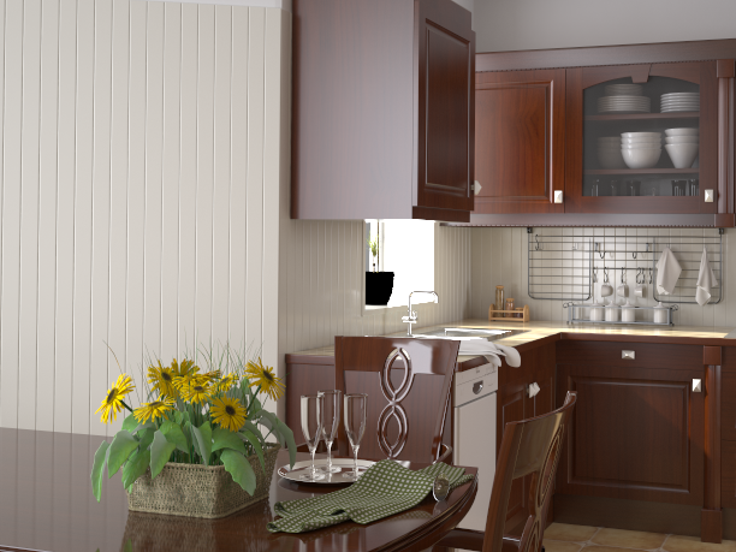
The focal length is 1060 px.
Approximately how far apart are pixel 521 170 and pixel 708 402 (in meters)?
1.27

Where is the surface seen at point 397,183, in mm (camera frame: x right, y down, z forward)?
(95, -296, 3390)

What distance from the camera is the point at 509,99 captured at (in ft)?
15.2

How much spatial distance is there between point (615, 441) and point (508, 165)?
4.17 feet

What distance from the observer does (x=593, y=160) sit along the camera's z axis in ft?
14.7

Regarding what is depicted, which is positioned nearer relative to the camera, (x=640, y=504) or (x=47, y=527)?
(x=47, y=527)

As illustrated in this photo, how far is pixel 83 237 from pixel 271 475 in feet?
5.94

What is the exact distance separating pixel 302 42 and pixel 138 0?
0.53 meters

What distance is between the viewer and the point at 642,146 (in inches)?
173

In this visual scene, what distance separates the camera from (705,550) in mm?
4057

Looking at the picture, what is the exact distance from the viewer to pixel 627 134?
441cm

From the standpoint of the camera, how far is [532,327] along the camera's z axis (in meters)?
4.61

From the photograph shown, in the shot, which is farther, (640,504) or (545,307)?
(545,307)

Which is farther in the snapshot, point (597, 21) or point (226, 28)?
point (597, 21)

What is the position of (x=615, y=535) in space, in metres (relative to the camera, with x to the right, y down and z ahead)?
(1.00, 1.05, 4.28)

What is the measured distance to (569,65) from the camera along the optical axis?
178 inches

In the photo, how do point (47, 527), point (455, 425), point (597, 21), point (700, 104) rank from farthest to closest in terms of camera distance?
1. point (597, 21)
2. point (700, 104)
3. point (455, 425)
4. point (47, 527)

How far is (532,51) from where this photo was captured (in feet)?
15.1

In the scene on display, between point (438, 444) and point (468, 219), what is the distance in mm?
1389

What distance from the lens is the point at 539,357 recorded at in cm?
421

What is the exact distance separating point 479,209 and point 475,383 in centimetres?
137

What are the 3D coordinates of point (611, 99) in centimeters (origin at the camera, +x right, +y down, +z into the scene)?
(104, -75, 443)

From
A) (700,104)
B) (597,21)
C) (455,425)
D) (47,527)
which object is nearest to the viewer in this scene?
(47,527)
